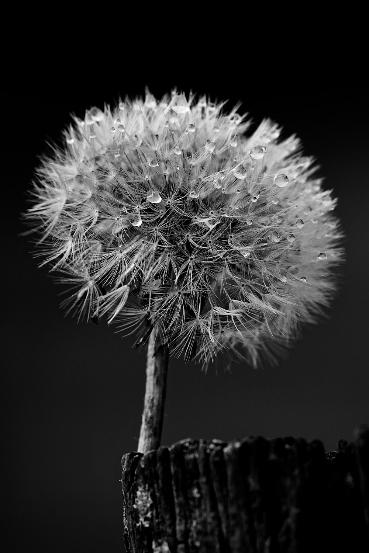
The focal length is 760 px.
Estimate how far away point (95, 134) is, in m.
0.105
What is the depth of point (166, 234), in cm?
9.8
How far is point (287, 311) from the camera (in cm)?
10.6
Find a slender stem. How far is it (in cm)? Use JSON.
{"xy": [153, 395], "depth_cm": 10.5}
